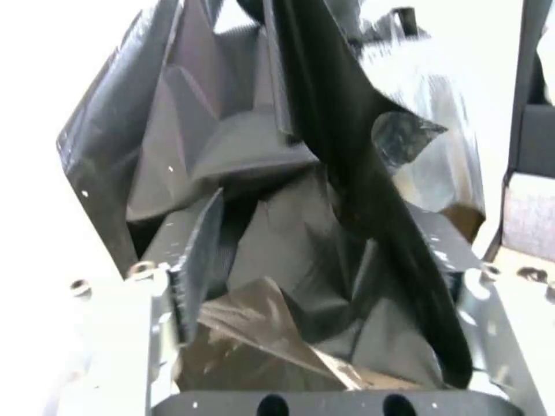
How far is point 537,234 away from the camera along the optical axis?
2.785 ft

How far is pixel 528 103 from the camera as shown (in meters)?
0.802

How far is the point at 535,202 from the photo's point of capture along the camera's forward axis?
2.730 feet
